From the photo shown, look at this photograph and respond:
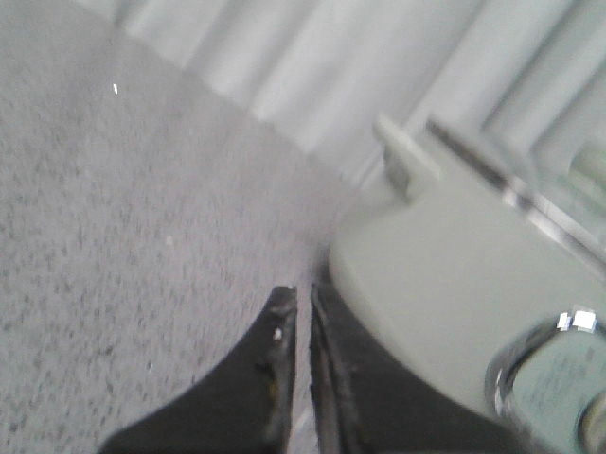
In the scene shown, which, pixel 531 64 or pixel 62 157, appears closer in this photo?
pixel 62 157

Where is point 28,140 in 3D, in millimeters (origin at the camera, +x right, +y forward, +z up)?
(-164, 282, 41)

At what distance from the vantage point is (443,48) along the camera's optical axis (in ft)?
2.12

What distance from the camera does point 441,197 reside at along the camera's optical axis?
27.6 cm

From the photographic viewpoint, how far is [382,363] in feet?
0.25

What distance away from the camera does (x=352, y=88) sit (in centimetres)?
65.1

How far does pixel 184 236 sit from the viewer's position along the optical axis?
0.980 ft

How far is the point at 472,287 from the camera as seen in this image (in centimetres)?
25.7

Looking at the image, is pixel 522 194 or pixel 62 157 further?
pixel 62 157

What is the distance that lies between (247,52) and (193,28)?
75mm

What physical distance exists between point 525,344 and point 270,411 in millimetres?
225

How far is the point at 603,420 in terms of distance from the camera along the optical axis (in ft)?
0.77

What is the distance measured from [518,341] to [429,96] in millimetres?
501

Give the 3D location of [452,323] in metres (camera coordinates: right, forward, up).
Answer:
(0.082, 0.261, -0.064)

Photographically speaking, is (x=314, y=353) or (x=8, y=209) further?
(x=8, y=209)

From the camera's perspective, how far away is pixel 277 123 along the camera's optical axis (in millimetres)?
676

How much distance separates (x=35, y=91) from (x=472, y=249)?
0.31 metres

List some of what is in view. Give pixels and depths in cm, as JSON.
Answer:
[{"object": "pot", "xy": [455, 284], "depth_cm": 26.1}]
